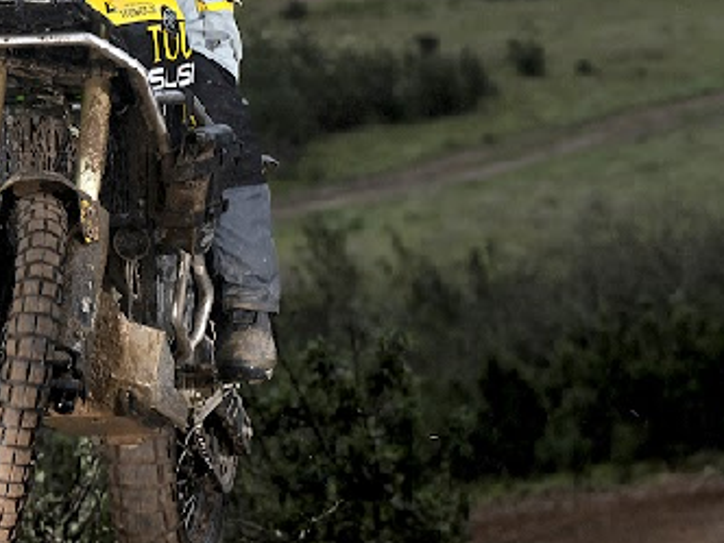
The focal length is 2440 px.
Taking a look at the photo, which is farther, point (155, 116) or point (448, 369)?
point (448, 369)

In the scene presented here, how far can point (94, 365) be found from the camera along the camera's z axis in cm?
749

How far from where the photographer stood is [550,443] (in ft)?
72.5

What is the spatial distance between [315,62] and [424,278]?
557 inches

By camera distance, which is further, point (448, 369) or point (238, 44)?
point (448, 369)

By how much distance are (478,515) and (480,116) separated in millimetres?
21909

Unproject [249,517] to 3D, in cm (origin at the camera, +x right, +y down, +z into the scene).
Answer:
(-71, 156, 1556)

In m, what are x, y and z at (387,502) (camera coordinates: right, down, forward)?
(0.15, 1.45, 15.47)

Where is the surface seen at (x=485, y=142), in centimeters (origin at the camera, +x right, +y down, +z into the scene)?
(202, -212, 4043)

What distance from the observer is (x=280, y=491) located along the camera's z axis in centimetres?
1556

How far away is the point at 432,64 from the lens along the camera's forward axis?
43670 millimetres

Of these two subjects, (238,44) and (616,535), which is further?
(616,535)

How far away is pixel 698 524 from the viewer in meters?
19.5

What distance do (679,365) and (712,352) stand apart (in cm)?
31

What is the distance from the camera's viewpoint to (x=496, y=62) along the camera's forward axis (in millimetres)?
45353

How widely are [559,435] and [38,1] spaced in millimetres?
15415

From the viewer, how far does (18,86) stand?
756 cm

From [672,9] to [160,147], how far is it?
42690mm

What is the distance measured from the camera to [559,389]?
888 inches

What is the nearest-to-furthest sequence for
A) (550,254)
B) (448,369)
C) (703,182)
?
(448,369) < (550,254) < (703,182)

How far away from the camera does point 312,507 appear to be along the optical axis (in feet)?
50.4

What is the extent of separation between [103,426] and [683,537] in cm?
1207

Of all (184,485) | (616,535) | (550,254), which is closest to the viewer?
(184,485)
